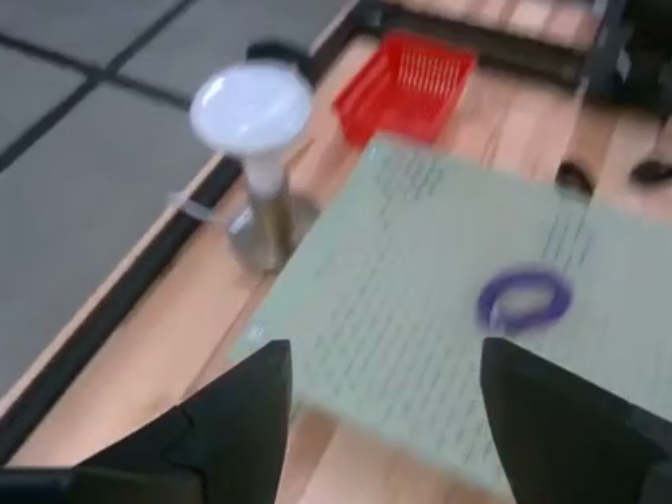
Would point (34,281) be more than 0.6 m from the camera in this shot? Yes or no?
yes
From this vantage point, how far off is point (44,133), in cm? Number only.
194.2
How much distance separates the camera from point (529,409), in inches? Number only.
3.3
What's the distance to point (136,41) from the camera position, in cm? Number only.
225.5
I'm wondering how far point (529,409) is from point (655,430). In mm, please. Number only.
21
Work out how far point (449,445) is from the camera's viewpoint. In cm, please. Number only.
27.7
